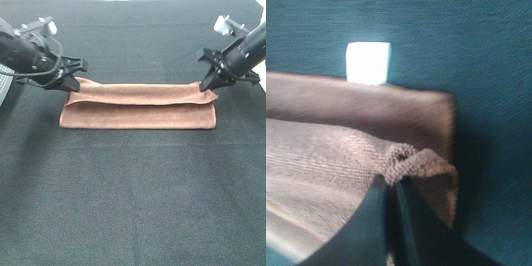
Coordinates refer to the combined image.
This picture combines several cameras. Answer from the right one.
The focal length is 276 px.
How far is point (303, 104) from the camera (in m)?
0.167
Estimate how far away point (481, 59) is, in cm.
12.2
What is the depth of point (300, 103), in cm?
16.8
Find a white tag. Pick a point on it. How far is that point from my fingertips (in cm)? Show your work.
Where the fingertips would meet: pixel (388, 195), depth: about 12.0 cm
White tag: pixel (368, 62), depth: about 14.6 cm
Forward = object depth - fingertip depth = 14.6 - 12.0 = 2.6 cm
Right of the fingertips: about -1.1 cm
Down from the fingertips: about -6.4 cm
Straight-line distance = sqrt(forward^2 + right^2 + down^2) = sqrt(2.6^2 + (-1.1)^2 + (-6.4)^2) = 7.0 cm
